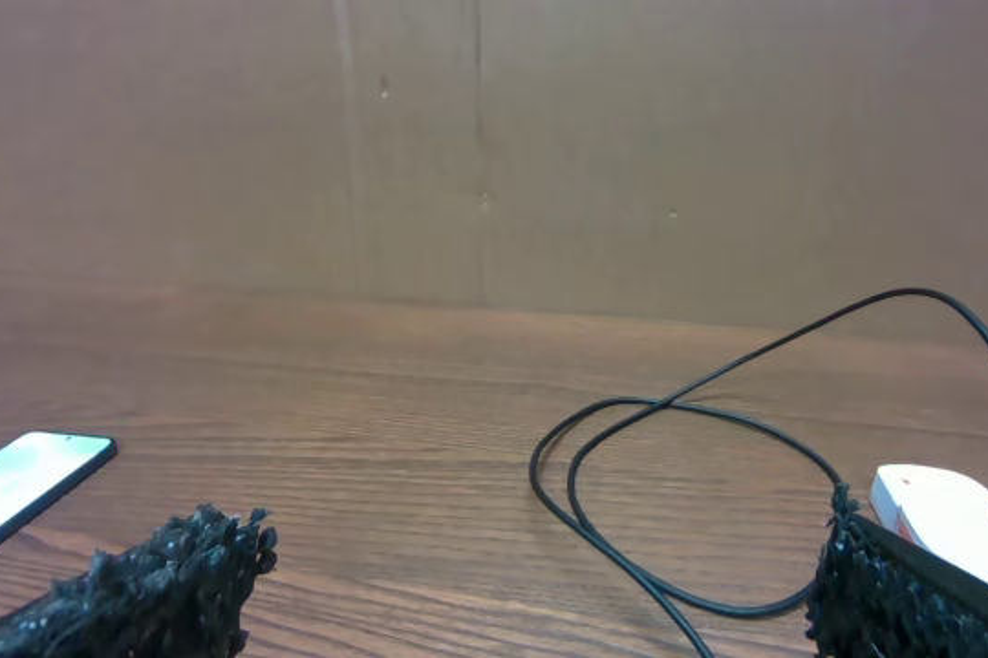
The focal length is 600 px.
Is the phone positioned less than 19 centimetres from the arm's fingertips? True or false?
False
